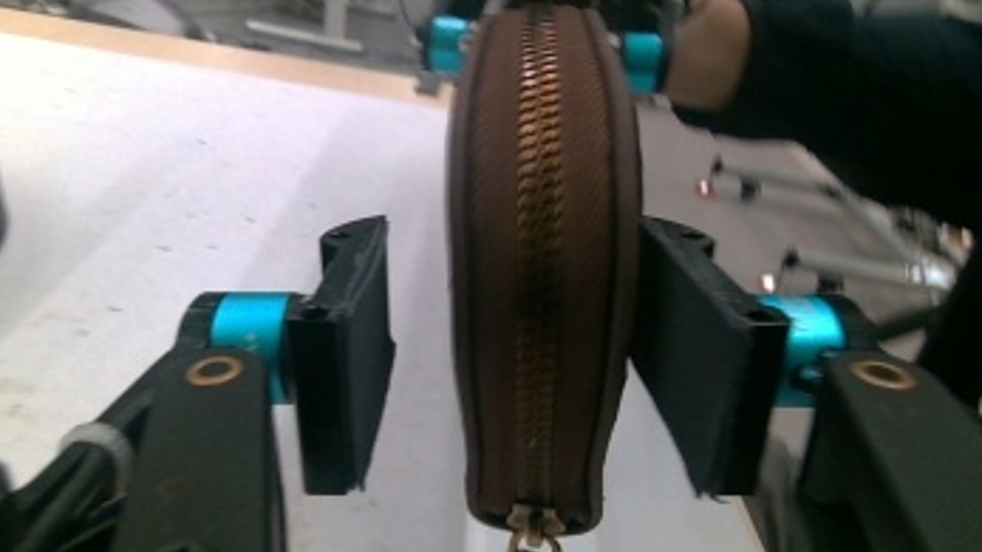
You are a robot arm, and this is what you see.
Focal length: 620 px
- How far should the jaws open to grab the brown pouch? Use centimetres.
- 2.7 cm, roughly.
